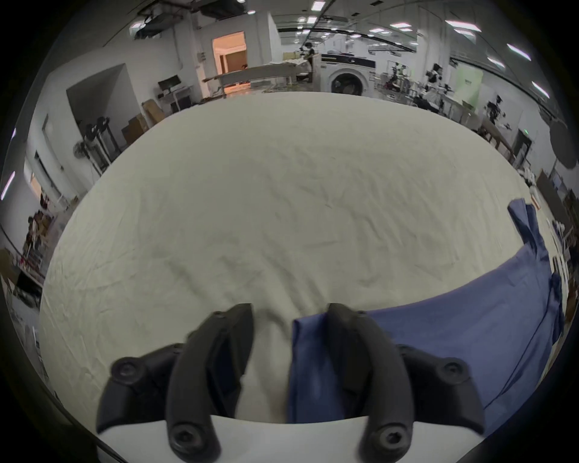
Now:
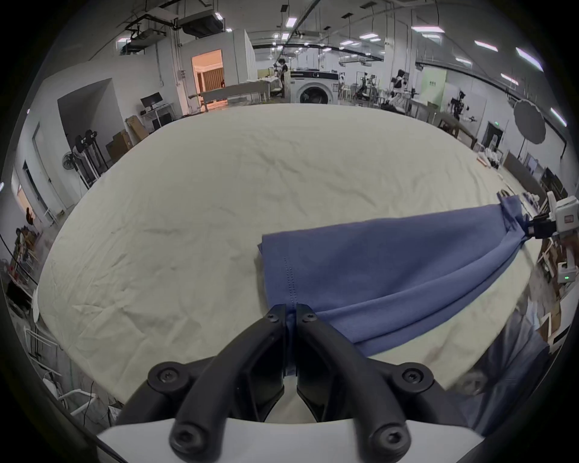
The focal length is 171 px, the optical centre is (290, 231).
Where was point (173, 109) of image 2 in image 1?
[193, 92]
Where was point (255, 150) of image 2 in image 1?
[269, 240]
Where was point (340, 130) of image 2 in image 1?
[422, 165]
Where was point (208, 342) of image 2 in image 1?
out of view
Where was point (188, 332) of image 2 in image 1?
out of view
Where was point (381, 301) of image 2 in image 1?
out of view
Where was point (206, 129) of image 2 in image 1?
[199, 134]
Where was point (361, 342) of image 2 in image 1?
out of view
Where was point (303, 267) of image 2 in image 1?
out of view
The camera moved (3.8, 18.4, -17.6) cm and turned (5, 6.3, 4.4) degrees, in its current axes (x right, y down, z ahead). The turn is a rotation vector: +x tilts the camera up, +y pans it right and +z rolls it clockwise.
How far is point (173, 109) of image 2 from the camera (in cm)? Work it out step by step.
In image 1: (193, 92)
Lens distortion: too large to triangulate
Depth by eye ~ 400.6 cm
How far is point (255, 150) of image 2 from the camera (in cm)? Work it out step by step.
In image 1: (269, 240)
Lens distortion: too large to triangulate
Depth by eye ~ 31.2 cm
